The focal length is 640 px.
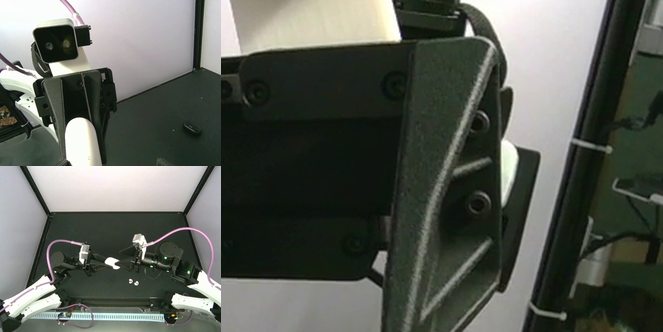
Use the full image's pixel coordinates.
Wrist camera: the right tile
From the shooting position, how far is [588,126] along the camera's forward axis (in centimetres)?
76.4

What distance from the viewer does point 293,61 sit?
0.568 ft

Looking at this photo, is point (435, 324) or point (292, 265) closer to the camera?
point (435, 324)

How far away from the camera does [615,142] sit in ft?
2.520

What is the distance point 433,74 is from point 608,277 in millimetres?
698

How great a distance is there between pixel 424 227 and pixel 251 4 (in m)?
0.092

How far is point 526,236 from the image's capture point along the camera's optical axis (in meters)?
0.791

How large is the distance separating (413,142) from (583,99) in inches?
25.74

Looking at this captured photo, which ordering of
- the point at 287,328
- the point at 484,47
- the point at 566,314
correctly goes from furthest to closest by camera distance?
the point at 566,314 > the point at 287,328 > the point at 484,47

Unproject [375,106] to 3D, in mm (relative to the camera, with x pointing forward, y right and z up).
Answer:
(176, -19, 17)

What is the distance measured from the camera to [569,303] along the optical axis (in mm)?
806

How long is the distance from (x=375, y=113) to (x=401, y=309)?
0.225ft

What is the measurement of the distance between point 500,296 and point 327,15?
0.660 metres

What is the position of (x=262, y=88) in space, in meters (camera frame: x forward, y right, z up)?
(0.174, -0.051, 0.022)

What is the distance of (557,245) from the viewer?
0.782 meters

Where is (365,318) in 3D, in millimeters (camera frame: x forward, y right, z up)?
(760, -95, -183)

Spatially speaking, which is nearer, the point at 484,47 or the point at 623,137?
the point at 484,47

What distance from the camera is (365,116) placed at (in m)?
0.176

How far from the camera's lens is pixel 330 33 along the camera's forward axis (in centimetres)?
17.9

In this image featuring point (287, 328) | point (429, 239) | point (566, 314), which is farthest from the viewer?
point (566, 314)

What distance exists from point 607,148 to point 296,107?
2.056ft

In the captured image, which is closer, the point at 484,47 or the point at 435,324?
the point at 435,324

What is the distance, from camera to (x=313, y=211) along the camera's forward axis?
0.598 feet
